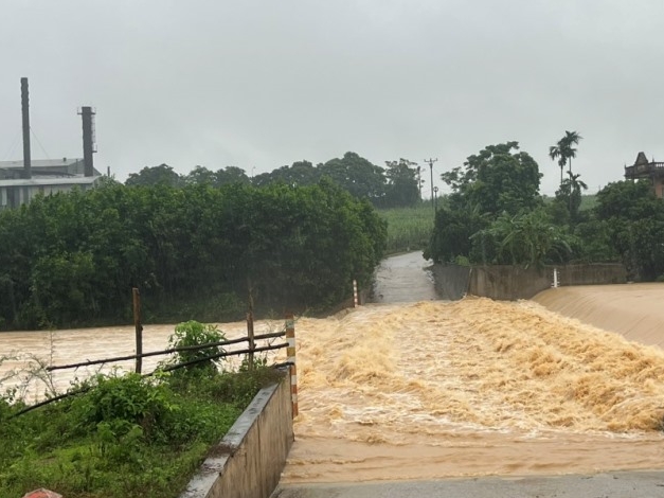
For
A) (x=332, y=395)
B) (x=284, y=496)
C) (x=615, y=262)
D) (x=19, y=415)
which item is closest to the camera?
(x=284, y=496)

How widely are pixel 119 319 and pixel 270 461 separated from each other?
3932cm

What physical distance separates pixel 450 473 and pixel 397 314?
2989 centimetres

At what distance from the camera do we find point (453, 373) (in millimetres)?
21862

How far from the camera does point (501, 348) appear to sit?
2511 centimetres

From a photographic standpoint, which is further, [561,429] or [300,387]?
[300,387]

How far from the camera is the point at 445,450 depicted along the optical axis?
13.0 metres

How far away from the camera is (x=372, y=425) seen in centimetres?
1523

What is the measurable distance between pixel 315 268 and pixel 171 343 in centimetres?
3284

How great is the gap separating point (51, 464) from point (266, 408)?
97.4 inches

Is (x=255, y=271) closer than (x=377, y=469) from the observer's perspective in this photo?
No

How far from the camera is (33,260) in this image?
4858 cm

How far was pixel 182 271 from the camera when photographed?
50.5 meters

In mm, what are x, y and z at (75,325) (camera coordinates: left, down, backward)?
(11608, 3495, -47809)

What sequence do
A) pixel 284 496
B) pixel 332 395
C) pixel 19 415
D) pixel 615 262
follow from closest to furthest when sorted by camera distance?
1. pixel 284 496
2. pixel 19 415
3. pixel 332 395
4. pixel 615 262

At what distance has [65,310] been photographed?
157 feet

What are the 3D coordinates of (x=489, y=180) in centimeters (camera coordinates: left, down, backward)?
(-1072, -464, -6966)

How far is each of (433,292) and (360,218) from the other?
18.6ft

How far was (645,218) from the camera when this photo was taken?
46.2 meters

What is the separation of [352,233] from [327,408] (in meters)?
33.3

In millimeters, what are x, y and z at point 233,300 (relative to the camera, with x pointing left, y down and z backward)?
(4675, 2453, -49649)

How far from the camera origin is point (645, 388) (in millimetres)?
15387
